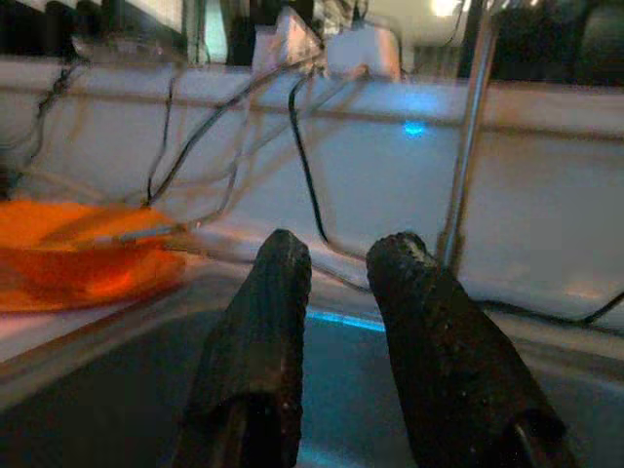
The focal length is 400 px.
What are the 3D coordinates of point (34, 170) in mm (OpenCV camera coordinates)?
(-428, -91, 601)

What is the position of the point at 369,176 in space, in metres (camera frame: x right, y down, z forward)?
(0.065, -0.059, 0.444)

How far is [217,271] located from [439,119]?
0.29 meters

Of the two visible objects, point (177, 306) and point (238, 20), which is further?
point (238, 20)

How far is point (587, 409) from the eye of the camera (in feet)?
1.04

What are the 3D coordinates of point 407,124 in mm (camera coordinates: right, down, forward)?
(103, -114, 424)

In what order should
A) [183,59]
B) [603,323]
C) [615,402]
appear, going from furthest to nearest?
[183,59] → [603,323] → [615,402]

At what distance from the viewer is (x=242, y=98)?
455mm

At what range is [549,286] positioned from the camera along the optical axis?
40.9cm

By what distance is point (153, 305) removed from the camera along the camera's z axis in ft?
1.19

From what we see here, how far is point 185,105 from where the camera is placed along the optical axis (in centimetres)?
49.5

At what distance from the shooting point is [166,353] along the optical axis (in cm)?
34.1

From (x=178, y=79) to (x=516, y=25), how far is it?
1.222ft

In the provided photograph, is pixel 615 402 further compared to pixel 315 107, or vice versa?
pixel 315 107

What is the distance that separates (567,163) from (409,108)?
16.3 centimetres

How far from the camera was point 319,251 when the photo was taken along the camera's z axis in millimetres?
476

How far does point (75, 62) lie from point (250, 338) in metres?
0.61

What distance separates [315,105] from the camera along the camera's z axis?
0.44 meters

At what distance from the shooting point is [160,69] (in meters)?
0.49

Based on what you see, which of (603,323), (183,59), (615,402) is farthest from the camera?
(183,59)

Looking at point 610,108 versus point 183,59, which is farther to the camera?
point 183,59

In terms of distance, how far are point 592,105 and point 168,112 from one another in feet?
1.53

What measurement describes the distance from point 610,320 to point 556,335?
6.6 cm
